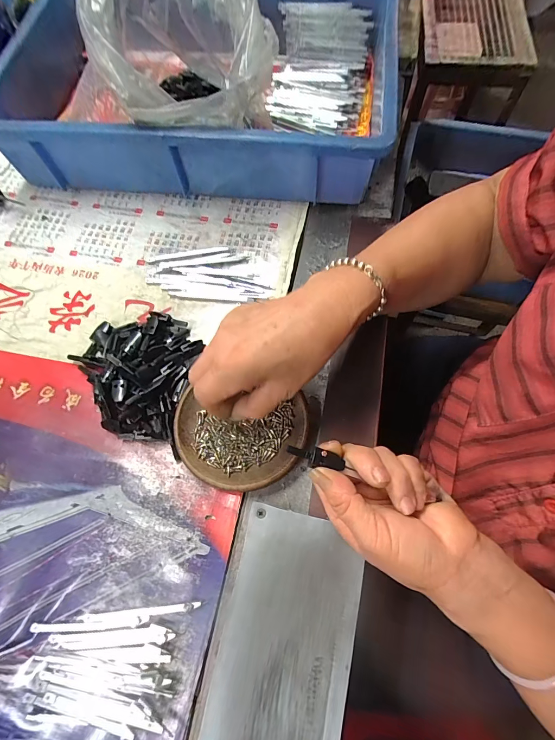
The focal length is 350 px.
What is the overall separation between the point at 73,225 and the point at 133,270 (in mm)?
104

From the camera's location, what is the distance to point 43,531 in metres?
0.276

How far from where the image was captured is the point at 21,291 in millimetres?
387

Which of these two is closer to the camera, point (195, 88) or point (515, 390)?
point (515, 390)

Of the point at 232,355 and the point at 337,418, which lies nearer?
the point at 232,355

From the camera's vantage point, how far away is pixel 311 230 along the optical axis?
0.401 m

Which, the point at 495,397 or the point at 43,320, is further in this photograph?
the point at 43,320

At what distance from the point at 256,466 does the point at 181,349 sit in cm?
13.4

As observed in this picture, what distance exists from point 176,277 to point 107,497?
9.08 inches

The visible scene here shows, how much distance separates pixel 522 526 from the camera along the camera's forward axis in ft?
0.901

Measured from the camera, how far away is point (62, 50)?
1.611ft

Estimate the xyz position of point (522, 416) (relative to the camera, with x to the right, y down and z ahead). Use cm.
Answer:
(18.2, 3.7, 25.4)

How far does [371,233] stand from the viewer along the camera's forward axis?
406mm

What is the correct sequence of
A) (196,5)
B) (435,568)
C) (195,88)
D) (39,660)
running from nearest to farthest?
(435,568) < (39,660) < (196,5) < (195,88)

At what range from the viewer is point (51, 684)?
0.746ft

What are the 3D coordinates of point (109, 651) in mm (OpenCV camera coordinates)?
(-125, 210, 233)

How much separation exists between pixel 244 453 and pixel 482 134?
664 mm

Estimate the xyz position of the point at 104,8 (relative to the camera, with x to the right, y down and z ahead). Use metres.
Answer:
(-0.143, -0.293, 0.322)

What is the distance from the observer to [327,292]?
24.9cm

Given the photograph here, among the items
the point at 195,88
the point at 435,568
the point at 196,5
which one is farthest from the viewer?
the point at 195,88

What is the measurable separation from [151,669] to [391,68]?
0.585 meters

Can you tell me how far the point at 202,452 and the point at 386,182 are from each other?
366mm

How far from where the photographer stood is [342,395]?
1.051 feet
